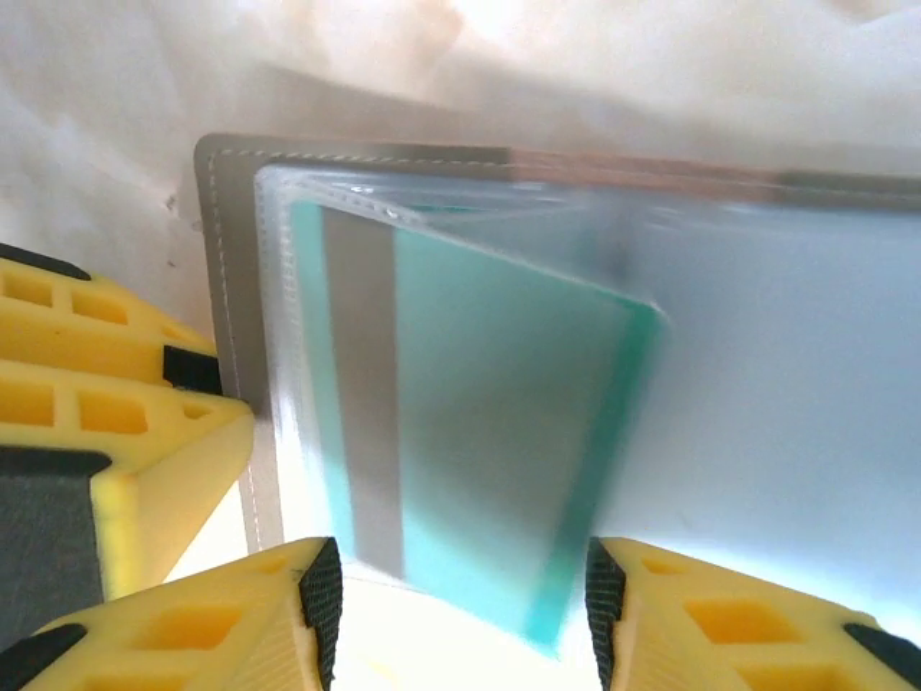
Would you mind estimating how wide the teal credit card is?
~6.5 cm
i need the depth for the teal credit card
~10.8 cm
